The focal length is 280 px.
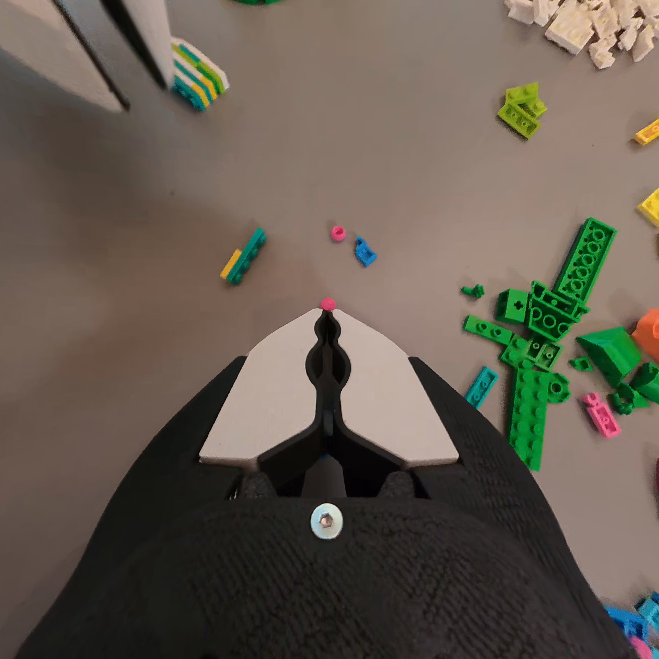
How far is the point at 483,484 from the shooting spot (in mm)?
59

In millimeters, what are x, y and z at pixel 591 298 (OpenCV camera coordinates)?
(144, -17, 152)

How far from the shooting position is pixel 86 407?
0.456 ft

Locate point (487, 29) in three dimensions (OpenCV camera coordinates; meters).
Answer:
(0.100, -0.189, 0.174)

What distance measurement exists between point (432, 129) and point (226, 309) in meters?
0.159

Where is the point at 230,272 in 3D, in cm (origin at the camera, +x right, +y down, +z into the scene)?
(-5.1, -2.9, 14.2)

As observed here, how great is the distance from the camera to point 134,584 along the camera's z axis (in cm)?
4.3

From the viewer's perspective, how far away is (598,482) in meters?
0.139

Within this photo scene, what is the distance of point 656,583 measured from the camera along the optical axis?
132 millimetres

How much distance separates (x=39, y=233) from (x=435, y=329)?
0.221 m

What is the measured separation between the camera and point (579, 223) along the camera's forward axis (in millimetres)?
158

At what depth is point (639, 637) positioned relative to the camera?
0.125 metres

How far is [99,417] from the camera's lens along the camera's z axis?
0.454ft

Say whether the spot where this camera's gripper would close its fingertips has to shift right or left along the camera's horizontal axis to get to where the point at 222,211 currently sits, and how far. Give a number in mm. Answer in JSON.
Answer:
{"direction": "left", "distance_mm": 59}

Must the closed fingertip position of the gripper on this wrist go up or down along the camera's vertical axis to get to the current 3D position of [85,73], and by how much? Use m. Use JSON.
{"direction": "up", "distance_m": 0.068}

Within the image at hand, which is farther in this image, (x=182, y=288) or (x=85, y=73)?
(x=182, y=288)

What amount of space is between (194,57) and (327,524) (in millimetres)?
233

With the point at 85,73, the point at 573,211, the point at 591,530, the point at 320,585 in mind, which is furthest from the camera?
the point at 573,211

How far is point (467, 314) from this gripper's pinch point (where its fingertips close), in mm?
75

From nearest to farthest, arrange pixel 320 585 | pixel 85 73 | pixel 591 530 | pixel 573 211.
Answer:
1. pixel 320 585
2. pixel 85 73
3. pixel 591 530
4. pixel 573 211

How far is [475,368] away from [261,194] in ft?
0.499

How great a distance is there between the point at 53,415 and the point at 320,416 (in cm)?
15.0

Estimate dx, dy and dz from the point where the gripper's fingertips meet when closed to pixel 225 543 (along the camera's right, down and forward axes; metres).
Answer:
(-0.017, 0.044, -0.098)

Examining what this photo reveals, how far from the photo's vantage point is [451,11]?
0.176 metres

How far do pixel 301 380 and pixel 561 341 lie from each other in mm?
147

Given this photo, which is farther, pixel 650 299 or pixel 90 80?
pixel 650 299
